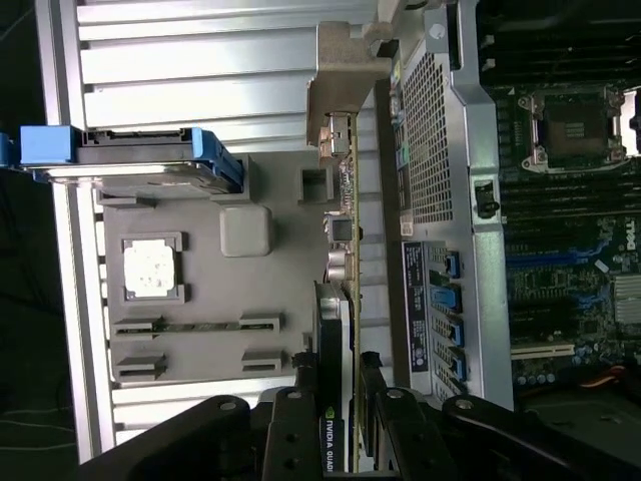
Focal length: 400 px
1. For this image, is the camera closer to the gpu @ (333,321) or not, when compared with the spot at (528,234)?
Yes
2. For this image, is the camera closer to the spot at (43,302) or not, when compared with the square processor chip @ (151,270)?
No
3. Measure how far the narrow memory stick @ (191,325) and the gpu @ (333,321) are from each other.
The narrow memory stick @ (191,325) and the gpu @ (333,321) sit about 0.252 m from each other.
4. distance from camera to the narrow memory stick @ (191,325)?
Measured from the camera, the narrow memory stick @ (191,325) is 0.359 m away.
